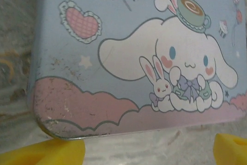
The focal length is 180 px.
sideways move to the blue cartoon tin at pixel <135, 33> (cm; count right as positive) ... -0.6
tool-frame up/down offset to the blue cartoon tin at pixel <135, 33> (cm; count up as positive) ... 4.9
